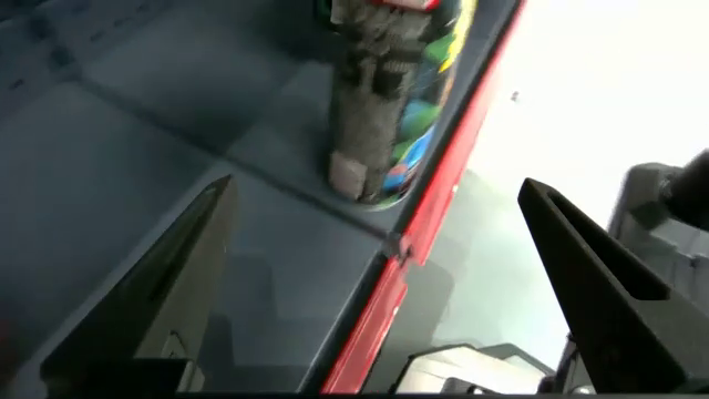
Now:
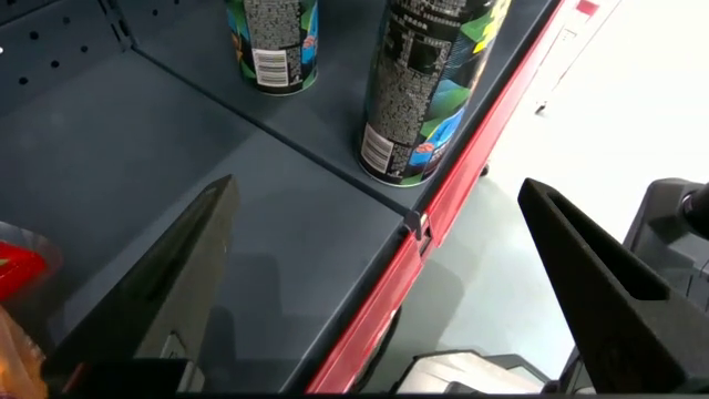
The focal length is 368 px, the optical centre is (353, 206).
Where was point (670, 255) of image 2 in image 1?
[653, 242]
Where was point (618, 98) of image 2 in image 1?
[588, 78]
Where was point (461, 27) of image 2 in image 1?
[425, 48]
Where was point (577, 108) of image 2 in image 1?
[550, 90]
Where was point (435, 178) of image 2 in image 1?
[413, 195]
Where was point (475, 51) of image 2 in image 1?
[441, 70]
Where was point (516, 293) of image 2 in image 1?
[505, 281]
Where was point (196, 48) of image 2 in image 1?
[146, 73]
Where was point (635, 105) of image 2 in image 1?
[604, 84]
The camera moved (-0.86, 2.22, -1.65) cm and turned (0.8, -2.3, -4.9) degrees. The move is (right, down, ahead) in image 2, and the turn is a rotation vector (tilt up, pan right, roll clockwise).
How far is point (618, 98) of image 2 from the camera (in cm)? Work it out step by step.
In image 1: (588, 78)
Lens distortion: small
With the camera's turn undone = (588, 78) rotated by (-0.8, 2.3, 4.9) degrees = (618, 102)
Parallax in y = 102 - 98 = 4 px, too small to triangulate
Depth: about 170.1 cm
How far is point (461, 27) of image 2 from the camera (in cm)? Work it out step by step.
In image 1: (425, 48)
Lens distortion: small
With the camera's turn undone = (425, 48) rotated by (-0.8, 2.3, 4.9) degrees = (453, 60)
Parallax in y = 60 - 27 = 33 px
Pixels from centre = 60 - 206 = -146 px
Depth = (focal length * move down - pixels from centre * move ahead) / parallax = (368 * 2.22 - (-146) * (-1.65)) / 33 = (816.96 - 240.9) / 33 = 576.06 / 33 = 17.5 cm
